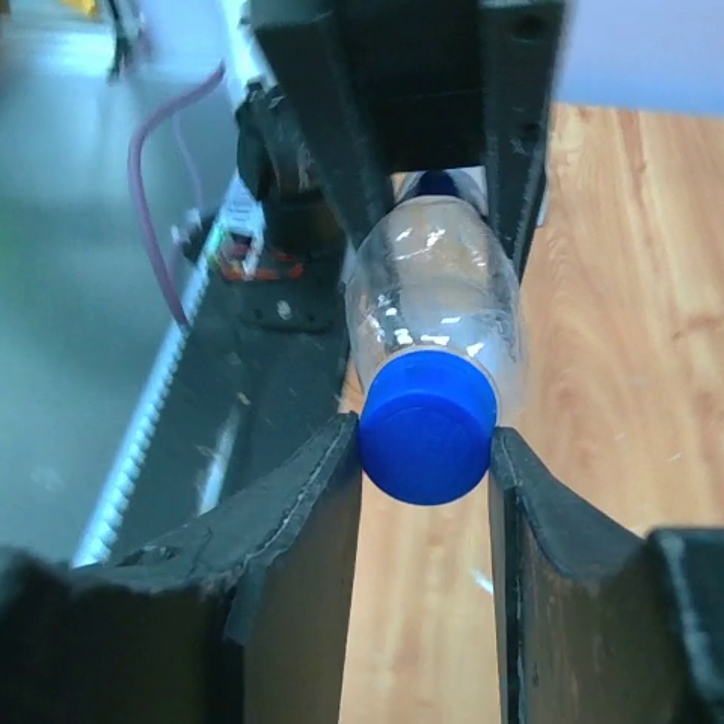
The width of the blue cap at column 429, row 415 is 1.1 in.
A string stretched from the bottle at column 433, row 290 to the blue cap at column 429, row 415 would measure 1.8 in.
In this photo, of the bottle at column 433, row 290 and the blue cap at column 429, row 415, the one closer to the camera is the blue cap.
